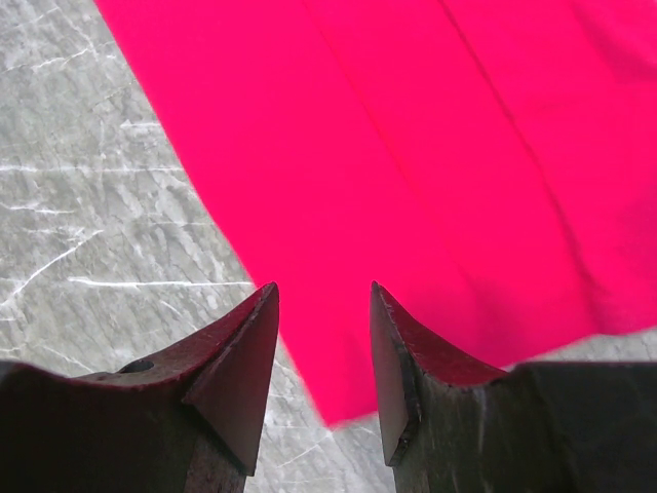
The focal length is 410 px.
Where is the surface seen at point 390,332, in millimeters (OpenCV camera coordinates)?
(13, 21, 97)

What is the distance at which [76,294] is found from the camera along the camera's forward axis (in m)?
0.29

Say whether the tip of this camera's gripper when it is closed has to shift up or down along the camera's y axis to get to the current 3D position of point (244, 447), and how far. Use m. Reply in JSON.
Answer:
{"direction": "down", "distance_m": 0.031}

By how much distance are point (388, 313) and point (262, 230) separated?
152 mm

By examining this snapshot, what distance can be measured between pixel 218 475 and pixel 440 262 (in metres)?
0.17

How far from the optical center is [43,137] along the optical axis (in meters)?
0.28

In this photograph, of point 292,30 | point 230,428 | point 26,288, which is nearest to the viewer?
point 230,428

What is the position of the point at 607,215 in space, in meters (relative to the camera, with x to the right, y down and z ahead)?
(0.139, -0.015, 0.206)

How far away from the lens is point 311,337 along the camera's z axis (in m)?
0.25

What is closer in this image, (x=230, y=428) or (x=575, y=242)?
(x=230, y=428)

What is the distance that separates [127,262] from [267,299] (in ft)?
0.64

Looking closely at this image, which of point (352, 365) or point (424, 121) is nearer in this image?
point (424, 121)

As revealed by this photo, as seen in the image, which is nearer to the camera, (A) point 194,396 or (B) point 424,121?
(A) point 194,396

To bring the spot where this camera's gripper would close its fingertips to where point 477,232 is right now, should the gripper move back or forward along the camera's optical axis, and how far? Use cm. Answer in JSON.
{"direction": "forward", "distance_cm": 7.1}

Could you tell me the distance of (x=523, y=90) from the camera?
207mm

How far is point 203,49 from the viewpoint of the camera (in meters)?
0.24

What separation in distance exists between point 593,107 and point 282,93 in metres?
0.17

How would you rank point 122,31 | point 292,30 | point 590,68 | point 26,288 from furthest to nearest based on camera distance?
point 26,288, point 122,31, point 292,30, point 590,68

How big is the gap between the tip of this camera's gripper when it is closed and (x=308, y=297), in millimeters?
99

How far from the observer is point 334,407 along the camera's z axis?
0.842ft

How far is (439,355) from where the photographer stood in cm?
8.3

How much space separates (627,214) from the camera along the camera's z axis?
20.4cm

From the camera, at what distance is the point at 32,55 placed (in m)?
0.27

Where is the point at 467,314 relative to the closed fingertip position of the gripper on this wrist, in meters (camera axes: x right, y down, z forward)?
(0.079, 0.021, 0.079)

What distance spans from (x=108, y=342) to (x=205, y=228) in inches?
4.69

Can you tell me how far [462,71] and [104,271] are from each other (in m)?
0.27

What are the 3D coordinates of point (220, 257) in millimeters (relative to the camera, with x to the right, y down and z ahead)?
(-76, 8, 262)
